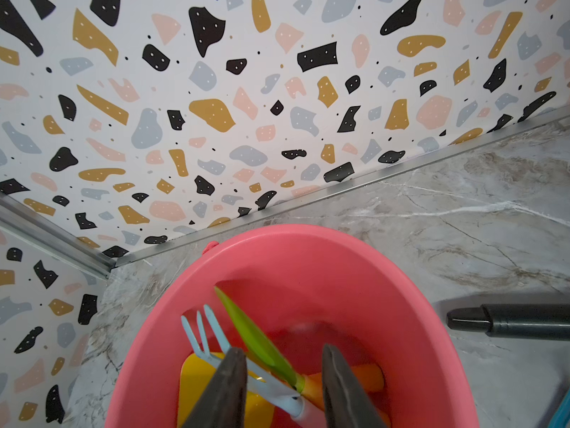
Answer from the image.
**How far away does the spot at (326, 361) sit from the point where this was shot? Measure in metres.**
Roughly 0.083 m.

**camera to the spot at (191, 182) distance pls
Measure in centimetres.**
42.2 cm or so.

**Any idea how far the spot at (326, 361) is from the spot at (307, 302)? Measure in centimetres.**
Straight line: 18.7 cm.

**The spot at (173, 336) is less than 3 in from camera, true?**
No.

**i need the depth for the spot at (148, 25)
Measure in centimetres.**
Approximately 27.1 cm.

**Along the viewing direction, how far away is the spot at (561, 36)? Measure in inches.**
That's 13.6 in.

